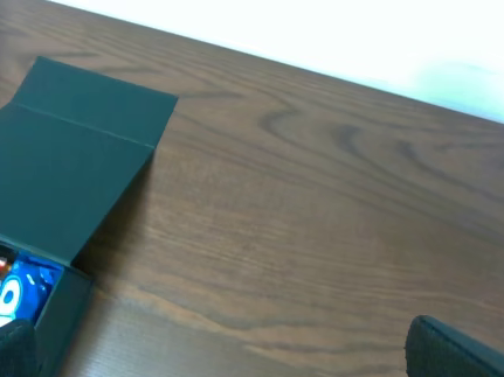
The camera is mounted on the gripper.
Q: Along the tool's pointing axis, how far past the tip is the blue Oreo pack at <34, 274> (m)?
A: ~0.207 m
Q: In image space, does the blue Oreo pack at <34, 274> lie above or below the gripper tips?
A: above
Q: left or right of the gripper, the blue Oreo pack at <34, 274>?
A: left
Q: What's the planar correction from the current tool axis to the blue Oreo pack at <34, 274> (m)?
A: 0.162 m left / 0.122 m down
